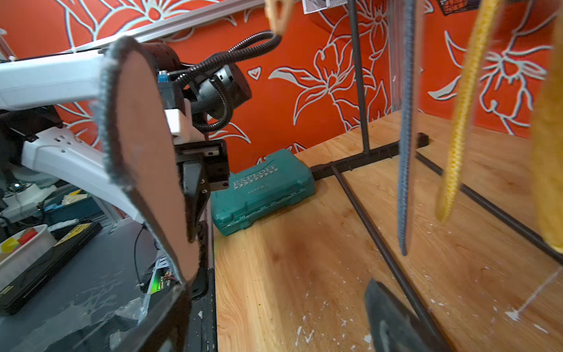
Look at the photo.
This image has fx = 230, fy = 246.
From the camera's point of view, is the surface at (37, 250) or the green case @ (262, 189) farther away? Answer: The surface at (37, 250)
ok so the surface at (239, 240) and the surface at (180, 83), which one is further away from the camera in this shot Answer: The surface at (239, 240)
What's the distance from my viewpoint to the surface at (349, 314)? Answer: 31 centimeters
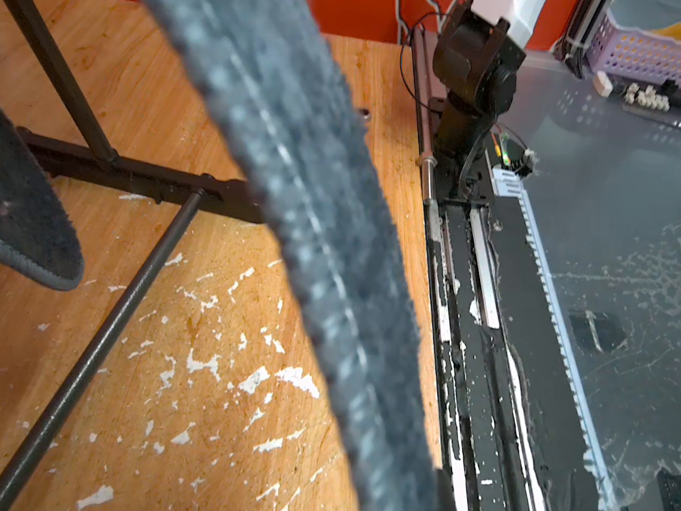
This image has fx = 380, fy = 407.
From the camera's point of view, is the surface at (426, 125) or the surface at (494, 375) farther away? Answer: The surface at (426, 125)
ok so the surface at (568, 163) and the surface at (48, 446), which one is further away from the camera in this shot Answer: The surface at (568, 163)
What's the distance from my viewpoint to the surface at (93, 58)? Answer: 55 centimeters
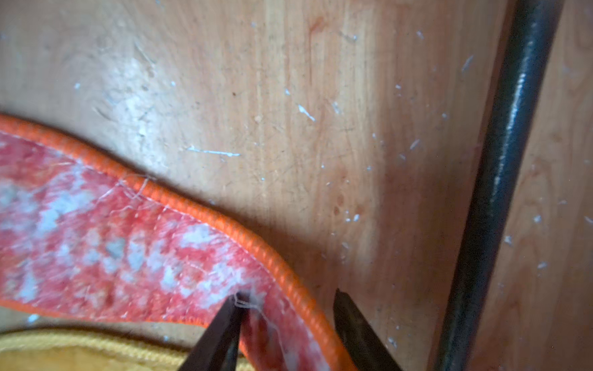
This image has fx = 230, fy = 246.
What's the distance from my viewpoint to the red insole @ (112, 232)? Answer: 9 centimeters
